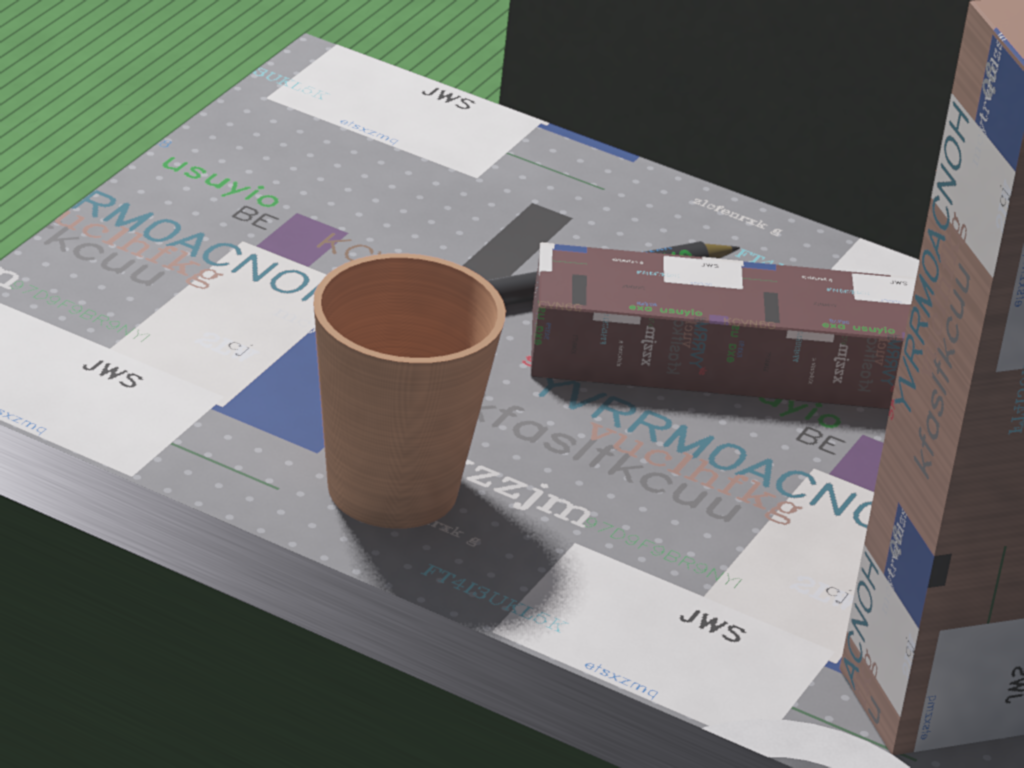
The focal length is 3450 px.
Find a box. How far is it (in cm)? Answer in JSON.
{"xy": [718, 325], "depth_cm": 144.5}
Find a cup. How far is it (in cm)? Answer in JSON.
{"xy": [402, 403], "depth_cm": 132.4}
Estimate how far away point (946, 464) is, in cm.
121.2
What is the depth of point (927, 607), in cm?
124.5
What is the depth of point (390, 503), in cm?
136.0
